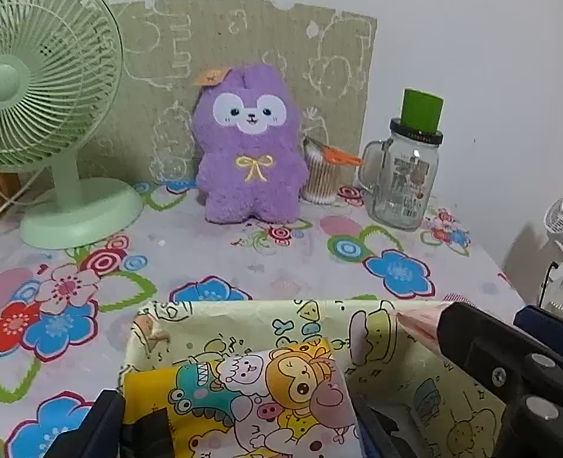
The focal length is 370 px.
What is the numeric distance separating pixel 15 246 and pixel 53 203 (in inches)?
3.12

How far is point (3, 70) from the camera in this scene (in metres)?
0.225

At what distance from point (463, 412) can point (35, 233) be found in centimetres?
46.5

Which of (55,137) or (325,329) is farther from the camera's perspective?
(55,137)

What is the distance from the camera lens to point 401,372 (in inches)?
8.61

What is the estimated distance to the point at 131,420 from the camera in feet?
0.310

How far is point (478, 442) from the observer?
15.5 cm

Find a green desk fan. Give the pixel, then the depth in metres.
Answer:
(19, 83), 0.240 metres

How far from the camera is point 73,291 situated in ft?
1.025

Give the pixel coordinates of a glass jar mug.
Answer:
(404, 172)

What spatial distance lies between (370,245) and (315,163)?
0.442 feet

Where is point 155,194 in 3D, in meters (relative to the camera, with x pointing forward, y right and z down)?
(0.503, -0.179, -0.054)

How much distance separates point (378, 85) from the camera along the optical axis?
0.530 meters

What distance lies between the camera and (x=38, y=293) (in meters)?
0.305

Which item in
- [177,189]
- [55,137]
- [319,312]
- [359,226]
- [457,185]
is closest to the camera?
[319,312]

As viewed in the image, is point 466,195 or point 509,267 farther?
point 509,267

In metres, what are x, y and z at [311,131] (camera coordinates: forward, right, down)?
(0.554, 0.048, -0.152)

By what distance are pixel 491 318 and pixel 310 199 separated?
1.435 ft

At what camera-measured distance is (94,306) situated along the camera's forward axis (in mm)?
298
